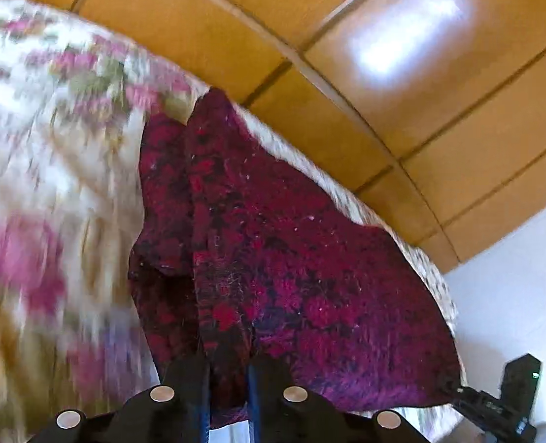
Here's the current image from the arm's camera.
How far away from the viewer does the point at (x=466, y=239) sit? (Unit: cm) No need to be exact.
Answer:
105 cm
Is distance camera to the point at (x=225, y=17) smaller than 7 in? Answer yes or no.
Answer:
No
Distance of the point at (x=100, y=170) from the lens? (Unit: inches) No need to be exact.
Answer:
9 in
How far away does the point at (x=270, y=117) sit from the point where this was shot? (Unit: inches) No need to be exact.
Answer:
25 in
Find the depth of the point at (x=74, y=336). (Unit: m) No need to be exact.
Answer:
0.13 m
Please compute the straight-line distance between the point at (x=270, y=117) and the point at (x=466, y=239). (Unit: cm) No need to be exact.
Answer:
95 cm
